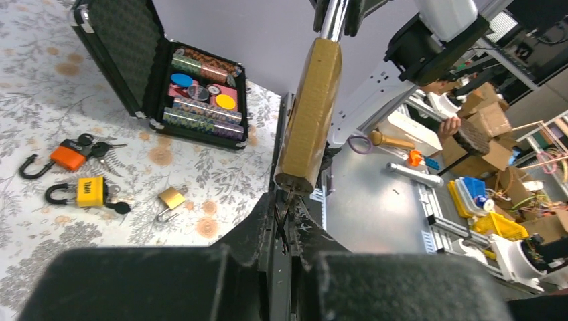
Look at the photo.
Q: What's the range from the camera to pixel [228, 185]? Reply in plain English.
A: 608 mm from the camera.
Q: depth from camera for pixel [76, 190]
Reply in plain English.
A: The depth is 461 mm.
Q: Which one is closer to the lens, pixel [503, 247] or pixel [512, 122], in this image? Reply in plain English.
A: It's pixel [503, 247].
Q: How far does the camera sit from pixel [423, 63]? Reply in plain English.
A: Around 457 mm.
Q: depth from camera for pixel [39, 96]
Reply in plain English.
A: 520 mm, roughly.
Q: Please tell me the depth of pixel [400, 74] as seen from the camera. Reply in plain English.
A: 483 mm, roughly.
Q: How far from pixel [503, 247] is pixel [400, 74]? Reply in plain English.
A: 775 mm
